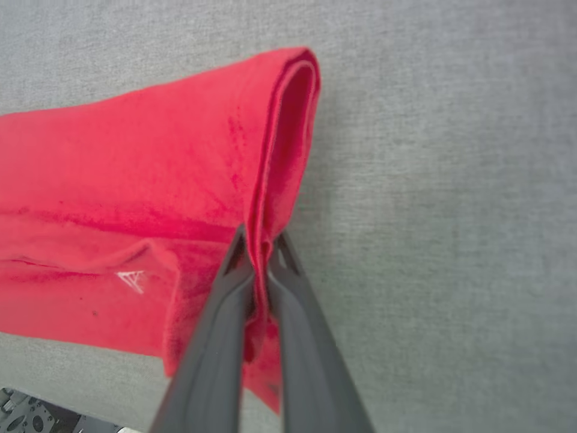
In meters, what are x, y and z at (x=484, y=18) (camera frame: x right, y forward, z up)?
(0.080, 0.123, 0.081)

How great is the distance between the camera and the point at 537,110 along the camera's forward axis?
0.12 meters

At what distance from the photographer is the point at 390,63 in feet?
0.42

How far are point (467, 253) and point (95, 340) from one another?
0.631 feet

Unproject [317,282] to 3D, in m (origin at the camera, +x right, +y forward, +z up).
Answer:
(0.012, 0.132, -0.029)

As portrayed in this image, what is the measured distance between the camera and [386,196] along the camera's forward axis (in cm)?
12.7

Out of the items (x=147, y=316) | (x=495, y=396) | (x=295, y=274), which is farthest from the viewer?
(x=147, y=316)

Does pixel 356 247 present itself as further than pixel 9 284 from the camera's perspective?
No

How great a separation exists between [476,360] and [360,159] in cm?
9.3

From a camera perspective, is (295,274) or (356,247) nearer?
(295,274)

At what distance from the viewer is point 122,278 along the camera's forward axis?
0.15 m

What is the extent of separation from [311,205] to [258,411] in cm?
9.9

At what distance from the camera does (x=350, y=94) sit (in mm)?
130

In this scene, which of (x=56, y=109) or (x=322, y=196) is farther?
(x=56, y=109)

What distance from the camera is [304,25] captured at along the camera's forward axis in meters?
0.14

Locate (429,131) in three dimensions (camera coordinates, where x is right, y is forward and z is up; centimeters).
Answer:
(5.7, 12.4, 3.5)

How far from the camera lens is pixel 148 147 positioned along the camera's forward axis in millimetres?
132

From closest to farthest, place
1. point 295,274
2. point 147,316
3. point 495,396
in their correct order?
point 295,274 < point 495,396 < point 147,316

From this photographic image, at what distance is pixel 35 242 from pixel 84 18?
5.51 inches

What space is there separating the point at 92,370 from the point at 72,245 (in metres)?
0.08

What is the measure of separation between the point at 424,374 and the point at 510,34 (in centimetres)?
14.2

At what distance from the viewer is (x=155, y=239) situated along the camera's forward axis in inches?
5.42

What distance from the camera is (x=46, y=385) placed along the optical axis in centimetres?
17.7
